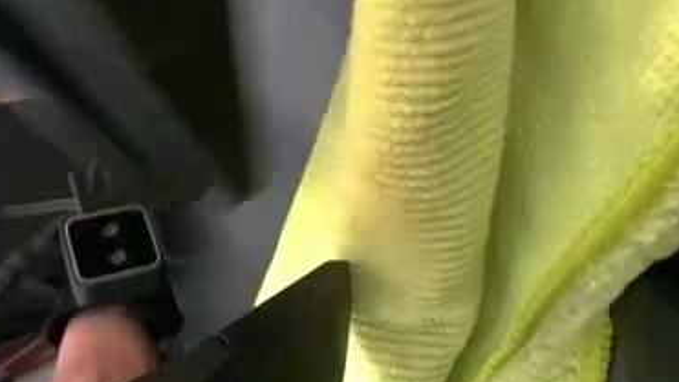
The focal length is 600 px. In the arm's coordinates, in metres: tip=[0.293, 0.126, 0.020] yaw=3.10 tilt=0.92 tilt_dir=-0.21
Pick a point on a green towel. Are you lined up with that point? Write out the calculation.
Green towel: at (632, 26)
Where the gripper would land, going straight down: (478, 282)
Offset right in the image ≈ 0.023 m
Offset up in the image ≈ 0.045 m
Image right, in the arm's axes = (cos(yaw), sin(yaw)) = (cos(3.10), sin(3.10)) = (-0.999, 0.042)
Image up, in the arm's axes = (-sin(yaw), cos(yaw)) = (-0.042, -0.999)
Move = offset right × image right + offset up × image up = 0.023 × (-0.999, 0.042) + 0.045 × (-0.042, -0.999) = (-0.025, -0.044) m
Goal = tip + move = (0.293, 0.126) + (-0.025, -0.044) = (0.268, 0.082) m
Distance to move = √((-0.025)² + (-0.044)²) = 0.051 m
Lined up (within 0.02 m)? 0.051 ≥ 0.02, so no
